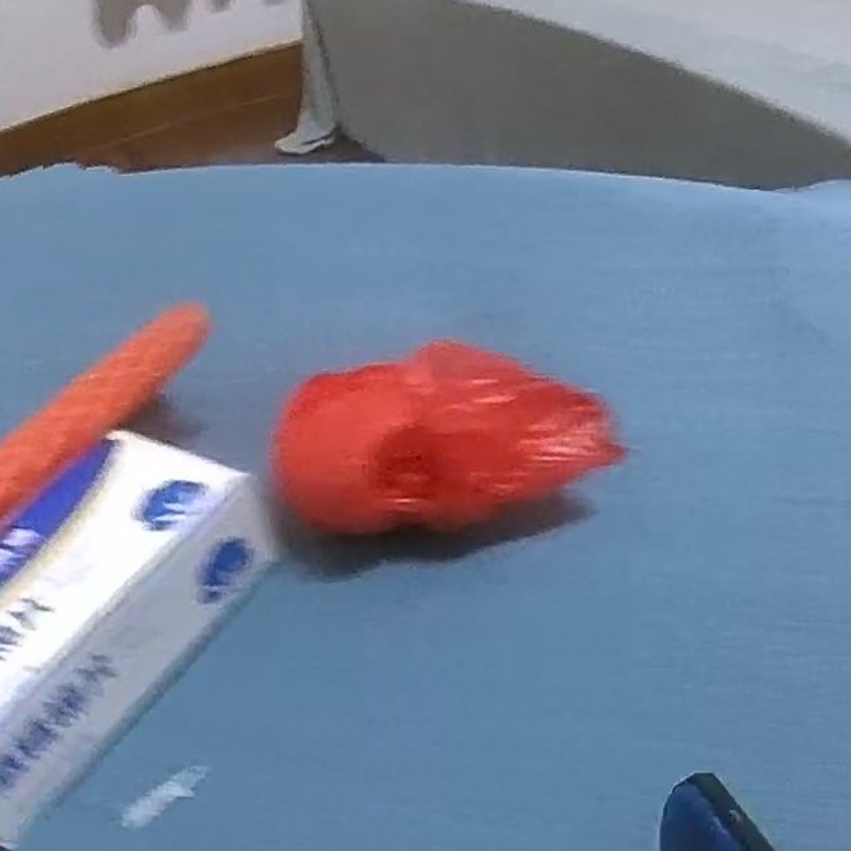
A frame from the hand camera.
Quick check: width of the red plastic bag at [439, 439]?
approximately 4.4 cm

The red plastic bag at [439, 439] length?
approximately 8.0 cm

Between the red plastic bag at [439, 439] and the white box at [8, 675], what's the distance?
approximately 11.0 cm

